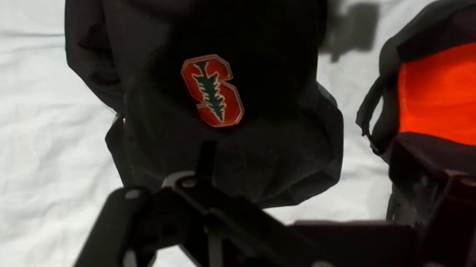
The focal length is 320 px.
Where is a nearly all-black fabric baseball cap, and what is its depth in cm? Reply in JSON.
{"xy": [195, 36], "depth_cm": 20.9}
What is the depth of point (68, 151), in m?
0.33
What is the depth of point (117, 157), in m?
0.28
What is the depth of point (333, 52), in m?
0.28
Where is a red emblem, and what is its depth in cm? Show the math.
Position in the image: (206, 73)
Opposite edges: (201, 56), (223, 126)
Span in the image = √((223 − 201)² + (126 − 56)²) = 73 px
Real span ≈ 5.0 cm
Distance = focal length × real span ÷ span in the image = 320 × 5.0 ÷ 73 = 21.9 cm
